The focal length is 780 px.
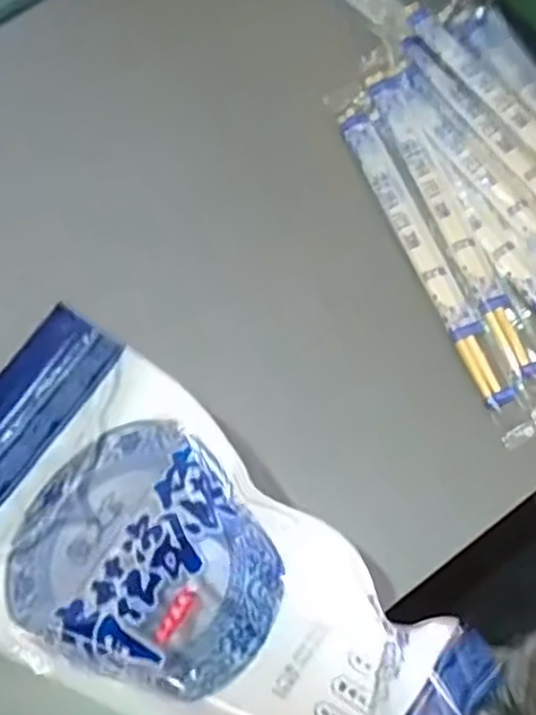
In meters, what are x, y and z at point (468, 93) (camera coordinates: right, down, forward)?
(0.111, -0.140, 0.445)

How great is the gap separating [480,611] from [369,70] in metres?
0.335

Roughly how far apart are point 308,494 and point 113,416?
10.21 inches

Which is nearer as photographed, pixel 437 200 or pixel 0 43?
pixel 437 200

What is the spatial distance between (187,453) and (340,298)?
0.290 meters

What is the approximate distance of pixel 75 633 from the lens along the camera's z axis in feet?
1.116

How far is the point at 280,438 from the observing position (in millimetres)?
607

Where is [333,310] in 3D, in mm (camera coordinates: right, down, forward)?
(52, -32, 612)

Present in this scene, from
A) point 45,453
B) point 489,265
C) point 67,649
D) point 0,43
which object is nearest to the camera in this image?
point 67,649

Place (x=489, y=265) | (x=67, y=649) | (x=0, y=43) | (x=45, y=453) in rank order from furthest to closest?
(x=0, y=43) → (x=489, y=265) → (x=45, y=453) → (x=67, y=649)

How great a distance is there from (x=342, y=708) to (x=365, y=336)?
1.135ft

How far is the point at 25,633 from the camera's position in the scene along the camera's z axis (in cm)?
34.9

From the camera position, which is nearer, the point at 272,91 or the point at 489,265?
the point at 489,265

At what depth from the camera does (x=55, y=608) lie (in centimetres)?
34.5

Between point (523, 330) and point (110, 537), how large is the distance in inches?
9.40

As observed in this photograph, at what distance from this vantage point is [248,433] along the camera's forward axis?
605mm

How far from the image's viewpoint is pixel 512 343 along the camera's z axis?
1.367 feet

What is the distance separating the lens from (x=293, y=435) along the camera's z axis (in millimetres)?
611

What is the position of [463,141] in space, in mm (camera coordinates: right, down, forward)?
(111, -117, 454)

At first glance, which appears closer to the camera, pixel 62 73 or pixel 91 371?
pixel 91 371

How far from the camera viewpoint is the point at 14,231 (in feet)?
1.905

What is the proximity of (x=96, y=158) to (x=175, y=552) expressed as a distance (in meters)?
0.347

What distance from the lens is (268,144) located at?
0.601 m
